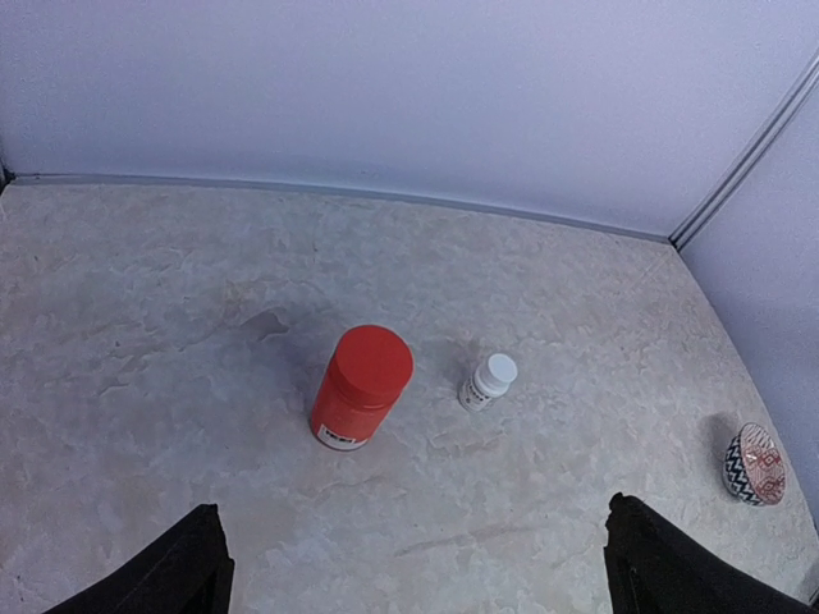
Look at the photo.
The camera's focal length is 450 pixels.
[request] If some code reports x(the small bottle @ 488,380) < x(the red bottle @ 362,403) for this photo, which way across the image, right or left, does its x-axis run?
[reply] left
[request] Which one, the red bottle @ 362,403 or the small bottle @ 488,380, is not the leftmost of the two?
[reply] the small bottle
